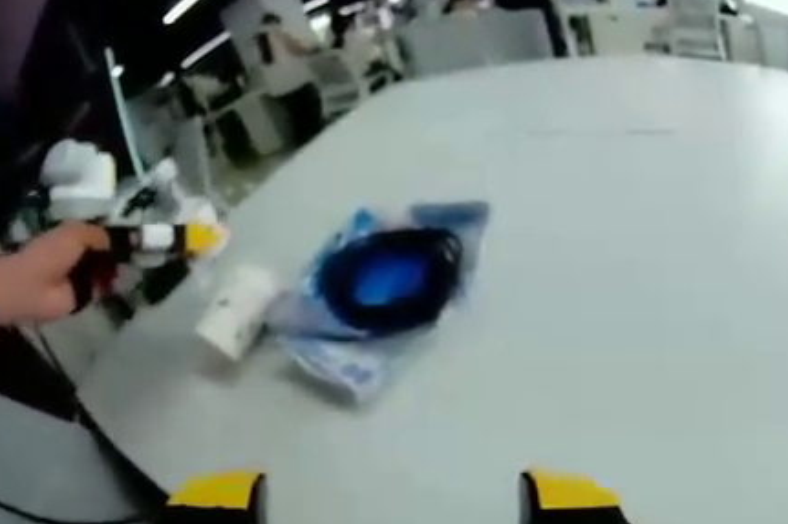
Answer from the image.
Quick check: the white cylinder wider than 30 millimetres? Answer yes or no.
yes

